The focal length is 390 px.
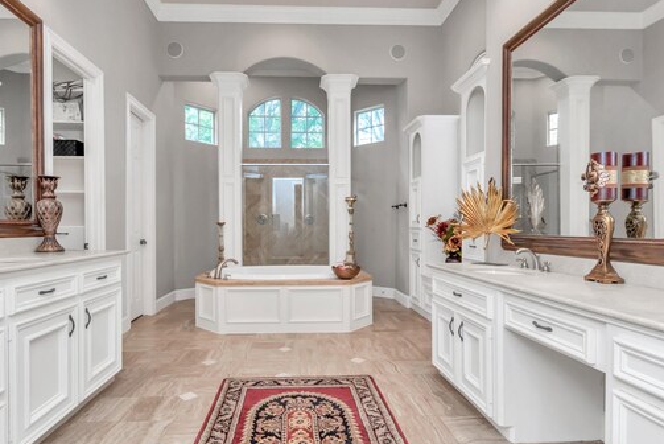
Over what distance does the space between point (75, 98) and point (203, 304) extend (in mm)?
2127

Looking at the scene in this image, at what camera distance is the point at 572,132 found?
7.23ft

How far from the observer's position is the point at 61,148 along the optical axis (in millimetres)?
2967

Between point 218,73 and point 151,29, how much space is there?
0.84 m

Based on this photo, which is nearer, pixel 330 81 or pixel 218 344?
pixel 218 344

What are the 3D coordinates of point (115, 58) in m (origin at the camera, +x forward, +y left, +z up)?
(3.44, 1.97, 1.48)

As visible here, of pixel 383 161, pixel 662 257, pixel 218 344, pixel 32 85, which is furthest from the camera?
pixel 383 161

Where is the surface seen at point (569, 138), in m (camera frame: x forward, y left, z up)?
(2.22, -1.29, 0.45)

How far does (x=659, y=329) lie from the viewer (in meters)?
1.05

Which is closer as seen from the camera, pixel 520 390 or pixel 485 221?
pixel 520 390

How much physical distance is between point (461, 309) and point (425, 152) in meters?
2.42

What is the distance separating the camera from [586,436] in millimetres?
1979

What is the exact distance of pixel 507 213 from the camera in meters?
2.56

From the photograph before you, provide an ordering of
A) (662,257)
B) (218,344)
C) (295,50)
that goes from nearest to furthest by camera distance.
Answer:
(662,257) → (218,344) → (295,50)

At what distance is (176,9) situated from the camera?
4537mm

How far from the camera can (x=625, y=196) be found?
1823mm

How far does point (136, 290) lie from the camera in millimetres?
4121

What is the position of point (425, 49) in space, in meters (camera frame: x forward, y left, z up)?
(4.94, -1.14, 2.12)

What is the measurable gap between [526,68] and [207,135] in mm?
4586

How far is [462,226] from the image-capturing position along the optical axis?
2.76m

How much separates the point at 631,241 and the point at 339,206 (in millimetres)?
3175

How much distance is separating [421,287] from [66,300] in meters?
3.52
